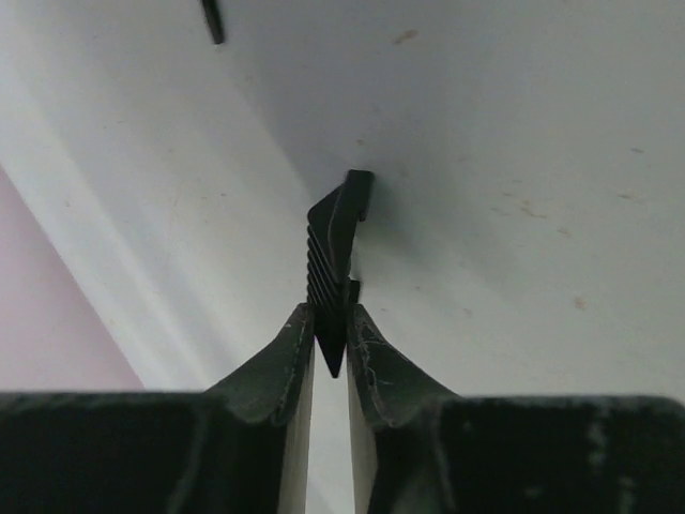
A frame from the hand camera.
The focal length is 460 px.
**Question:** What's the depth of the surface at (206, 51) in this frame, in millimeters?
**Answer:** 187 mm

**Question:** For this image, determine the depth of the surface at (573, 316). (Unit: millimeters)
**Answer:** 124 mm

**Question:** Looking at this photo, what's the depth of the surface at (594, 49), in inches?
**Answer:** 3.7 in

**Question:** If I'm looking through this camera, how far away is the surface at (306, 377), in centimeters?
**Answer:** 10.1 cm

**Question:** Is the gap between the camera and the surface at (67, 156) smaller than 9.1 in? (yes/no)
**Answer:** no

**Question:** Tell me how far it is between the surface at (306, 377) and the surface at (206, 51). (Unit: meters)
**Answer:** 0.147 m

